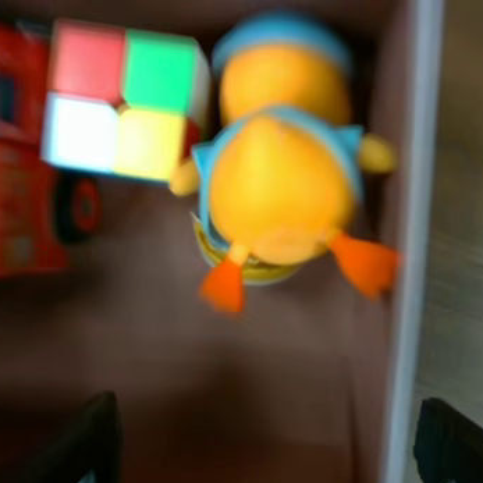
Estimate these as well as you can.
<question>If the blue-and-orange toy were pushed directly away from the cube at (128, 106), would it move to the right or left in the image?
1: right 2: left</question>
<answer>1</answer>
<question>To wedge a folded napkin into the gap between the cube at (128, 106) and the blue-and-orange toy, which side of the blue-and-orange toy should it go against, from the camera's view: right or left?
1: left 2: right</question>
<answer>1</answer>
